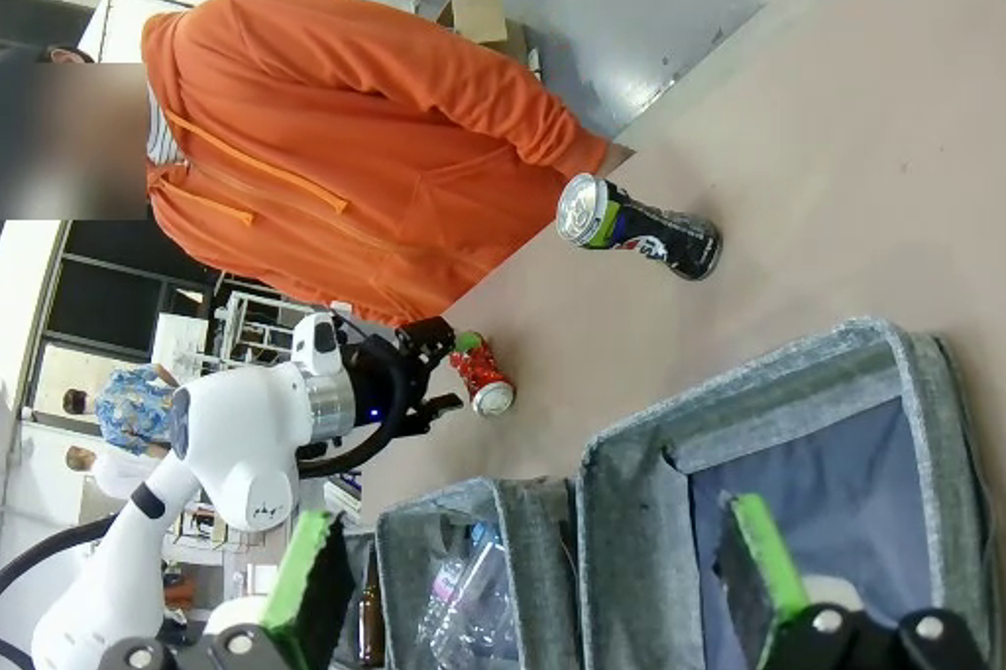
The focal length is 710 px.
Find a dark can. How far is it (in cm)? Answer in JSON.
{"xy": [600, 217], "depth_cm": 51.7}
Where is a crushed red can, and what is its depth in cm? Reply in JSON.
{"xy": [490, 390], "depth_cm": 81.5}
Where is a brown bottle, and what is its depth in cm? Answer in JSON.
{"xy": [368, 653], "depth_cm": 93.9}
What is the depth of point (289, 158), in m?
0.883
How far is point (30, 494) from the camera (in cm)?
484.4
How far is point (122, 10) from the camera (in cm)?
457.3
